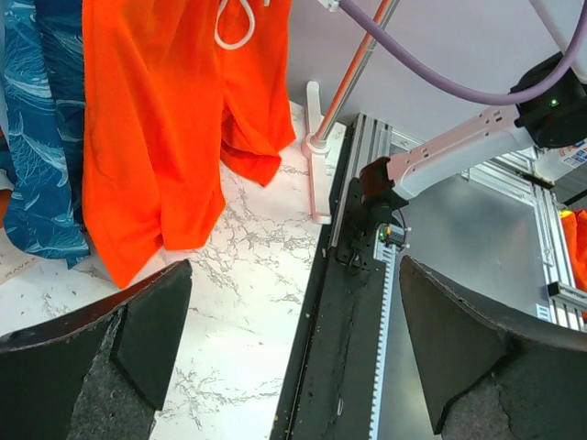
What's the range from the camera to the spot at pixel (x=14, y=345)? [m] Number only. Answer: 0.065
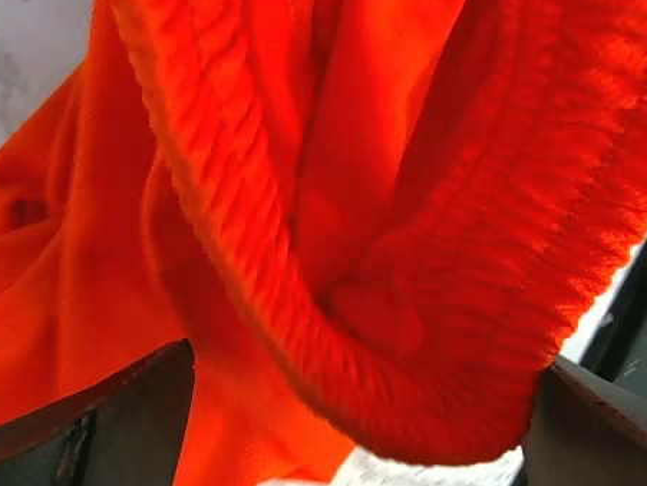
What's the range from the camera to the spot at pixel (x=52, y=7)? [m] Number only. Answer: 0.235
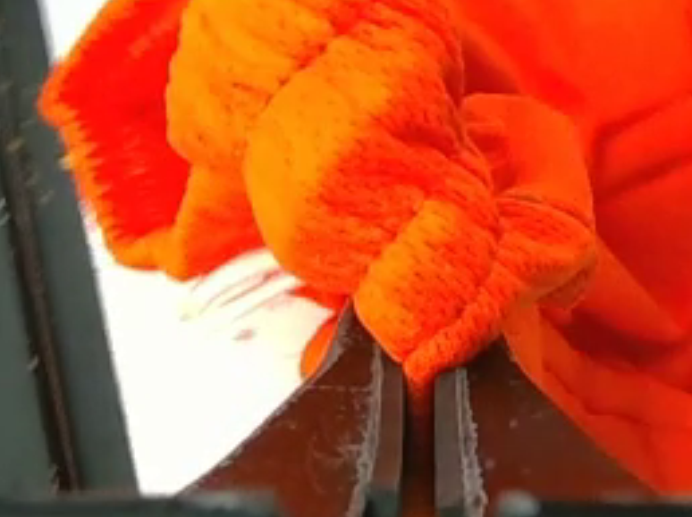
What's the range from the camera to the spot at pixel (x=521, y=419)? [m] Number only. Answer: 0.093
